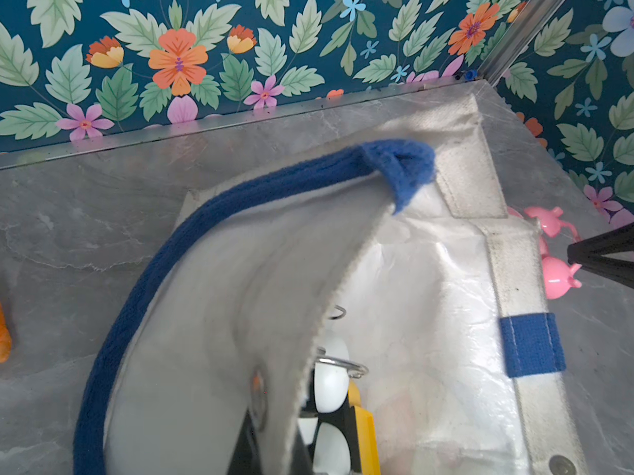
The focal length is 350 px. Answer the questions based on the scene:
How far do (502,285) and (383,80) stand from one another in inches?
17.51

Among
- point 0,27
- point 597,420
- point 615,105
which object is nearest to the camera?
point 0,27

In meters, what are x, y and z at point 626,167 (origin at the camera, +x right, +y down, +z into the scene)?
(0.499, -0.109, 0.622)

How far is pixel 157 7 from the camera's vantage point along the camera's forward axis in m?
0.34

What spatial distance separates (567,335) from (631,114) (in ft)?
1.22

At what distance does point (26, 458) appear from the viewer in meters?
0.26

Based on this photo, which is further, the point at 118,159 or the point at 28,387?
the point at 118,159

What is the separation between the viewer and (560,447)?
0.25m

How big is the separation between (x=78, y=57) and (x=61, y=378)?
308 mm

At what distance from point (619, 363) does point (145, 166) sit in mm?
619

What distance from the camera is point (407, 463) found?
27.6cm

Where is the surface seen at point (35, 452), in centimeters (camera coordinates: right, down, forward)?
(-23.1, 16.6, 26.4)

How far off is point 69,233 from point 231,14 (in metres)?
0.30

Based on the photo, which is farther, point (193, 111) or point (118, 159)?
point (193, 111)

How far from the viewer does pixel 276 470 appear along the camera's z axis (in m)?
0.07

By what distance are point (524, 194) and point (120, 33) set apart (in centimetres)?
58.6

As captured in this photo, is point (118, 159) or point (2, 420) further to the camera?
point (118, 159)

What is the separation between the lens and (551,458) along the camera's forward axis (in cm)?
24.8

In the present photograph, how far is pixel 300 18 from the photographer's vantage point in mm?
436

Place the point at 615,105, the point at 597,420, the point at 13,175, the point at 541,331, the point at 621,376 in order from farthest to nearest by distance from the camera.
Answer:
1. the point at 615,105
2. the point at 621,376
3. the point at 597,420
4. the point at 13,175
5. the point at 541,331

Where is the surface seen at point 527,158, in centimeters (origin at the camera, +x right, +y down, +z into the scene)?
(34.0, -12.2, 60.5)

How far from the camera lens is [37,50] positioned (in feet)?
1.03

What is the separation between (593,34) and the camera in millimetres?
601
